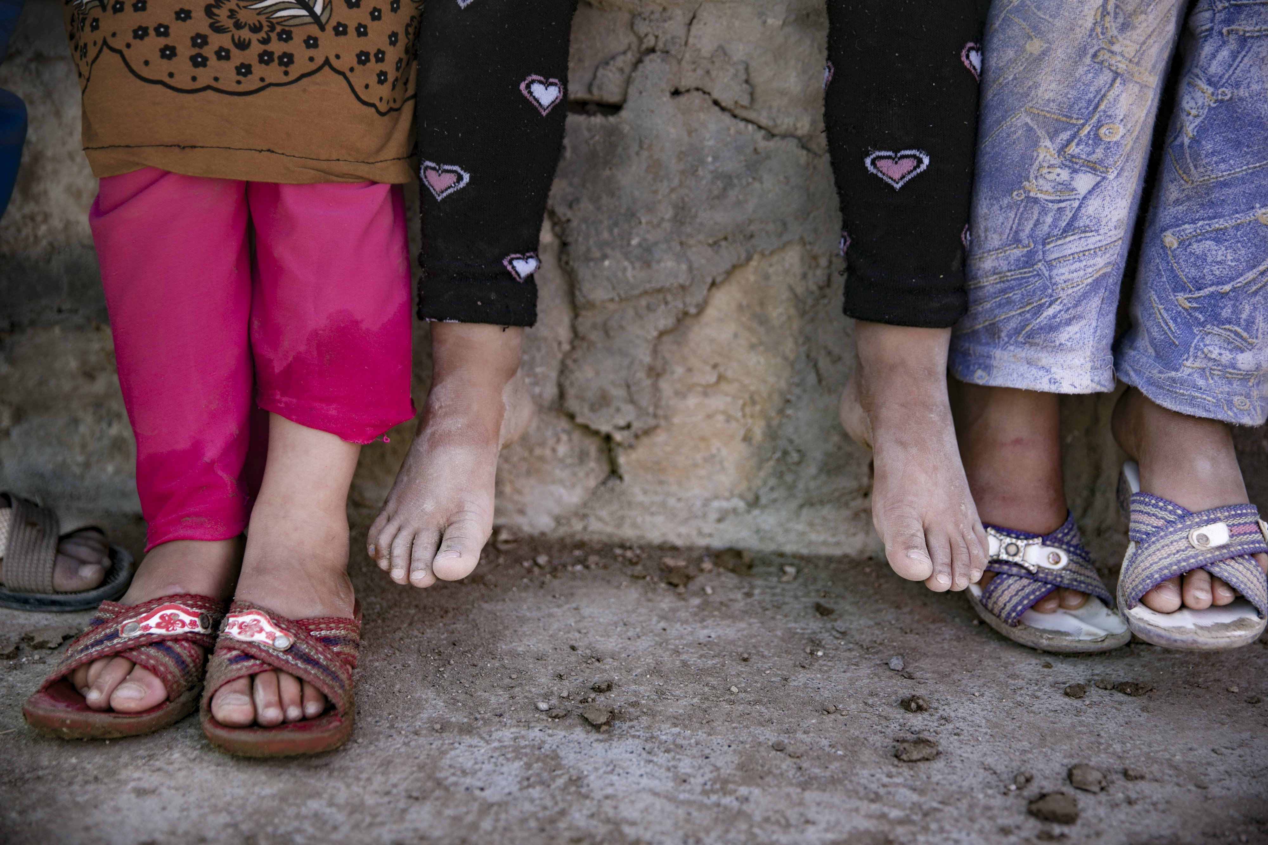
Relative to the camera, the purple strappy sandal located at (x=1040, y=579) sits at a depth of 707 mm.
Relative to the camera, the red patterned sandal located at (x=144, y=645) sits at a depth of 612 mm.
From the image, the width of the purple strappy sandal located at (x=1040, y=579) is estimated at 81 mm.
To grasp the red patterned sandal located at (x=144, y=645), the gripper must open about 78 mm.
